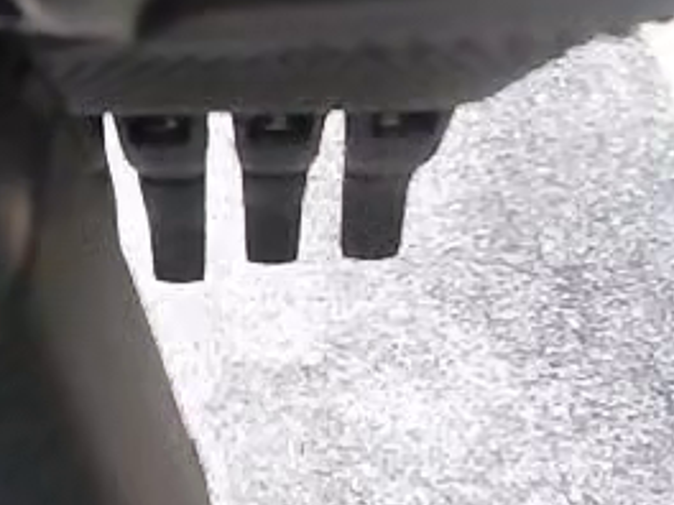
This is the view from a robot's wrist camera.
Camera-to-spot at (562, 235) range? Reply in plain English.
It's roughly 25.6 inches from the lens.
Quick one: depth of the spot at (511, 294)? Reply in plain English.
24.7 inches from the camera.
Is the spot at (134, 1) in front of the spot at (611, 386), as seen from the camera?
Yes.
